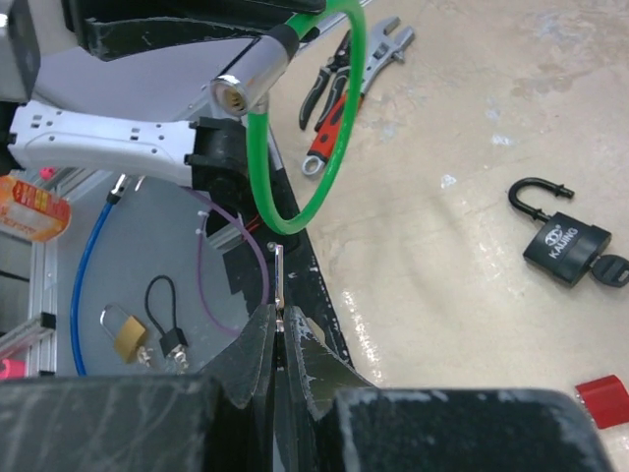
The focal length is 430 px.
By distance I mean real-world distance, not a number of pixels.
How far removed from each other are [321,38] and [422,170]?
311mm

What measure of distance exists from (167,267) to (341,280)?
11.48 inches

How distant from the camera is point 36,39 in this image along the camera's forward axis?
7.97 inches

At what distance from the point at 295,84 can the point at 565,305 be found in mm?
480

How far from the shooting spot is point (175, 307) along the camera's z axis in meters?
0.610

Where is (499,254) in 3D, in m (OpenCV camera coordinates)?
(0.185, 0.018, 0.440)

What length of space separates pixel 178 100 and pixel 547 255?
2.136 ft

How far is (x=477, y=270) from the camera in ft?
1.458

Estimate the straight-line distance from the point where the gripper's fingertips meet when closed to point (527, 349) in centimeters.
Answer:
33.4

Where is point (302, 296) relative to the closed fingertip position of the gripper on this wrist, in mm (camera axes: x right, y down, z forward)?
(-4, 46, 377)

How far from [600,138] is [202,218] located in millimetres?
501

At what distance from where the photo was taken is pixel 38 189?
2.520 feet

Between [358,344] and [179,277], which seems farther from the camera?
[179,277]

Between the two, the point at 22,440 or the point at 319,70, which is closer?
the point at 22,440

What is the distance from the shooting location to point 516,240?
438 millimetres

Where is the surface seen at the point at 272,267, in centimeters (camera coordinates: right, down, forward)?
(-5.5, 4.2, 55.3)

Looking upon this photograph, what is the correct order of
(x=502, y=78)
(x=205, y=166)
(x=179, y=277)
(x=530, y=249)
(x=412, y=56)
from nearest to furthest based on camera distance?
(x=530, y=249) < (x=205, y=166) < (x=502, y=78) < (x=412, y=56) < (x=179, y=277)

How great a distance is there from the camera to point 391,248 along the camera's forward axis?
49.6cm

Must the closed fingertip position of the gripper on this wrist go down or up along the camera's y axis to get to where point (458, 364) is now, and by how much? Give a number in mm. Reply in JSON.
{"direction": "down", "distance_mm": 96}

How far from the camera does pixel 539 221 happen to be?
43.4 centimetres

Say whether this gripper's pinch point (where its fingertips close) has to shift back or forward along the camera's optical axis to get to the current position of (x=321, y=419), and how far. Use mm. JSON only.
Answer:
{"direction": "back", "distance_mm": 105}

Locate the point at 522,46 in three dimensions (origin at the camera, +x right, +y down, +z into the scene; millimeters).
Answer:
(240, -219, 510)

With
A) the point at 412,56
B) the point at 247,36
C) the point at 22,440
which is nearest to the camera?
the point at 22,440

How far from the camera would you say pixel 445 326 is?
0.439 metres

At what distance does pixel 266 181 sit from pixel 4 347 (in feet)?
2.477

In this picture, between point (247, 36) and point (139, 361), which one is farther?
point (139, 361)

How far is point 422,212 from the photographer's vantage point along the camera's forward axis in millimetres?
494
